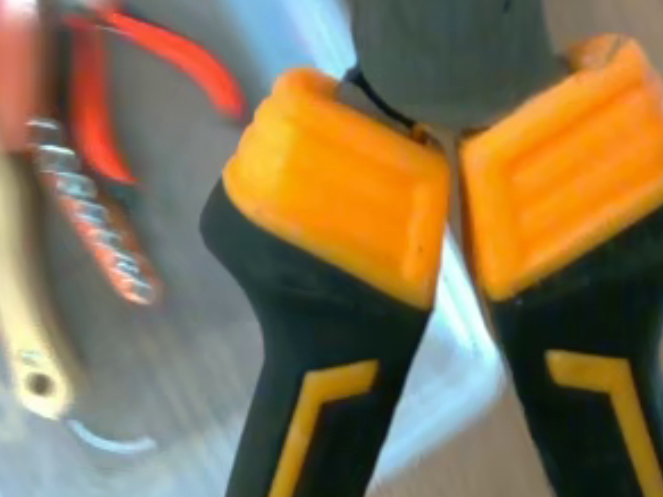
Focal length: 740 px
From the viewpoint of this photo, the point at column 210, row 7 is 13.3 in away.
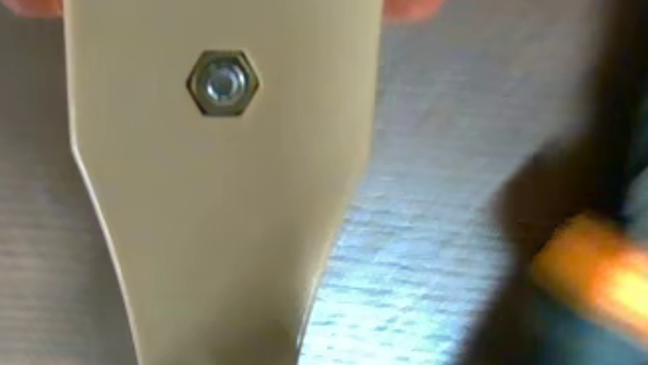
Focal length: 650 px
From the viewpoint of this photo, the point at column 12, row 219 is 4.3 in away.
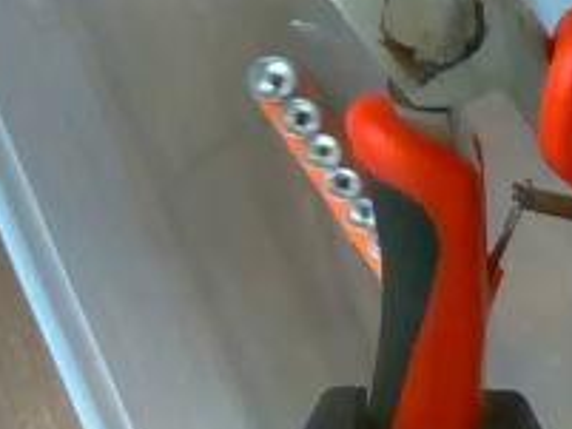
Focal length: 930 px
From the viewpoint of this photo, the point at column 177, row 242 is 13.9 in away.
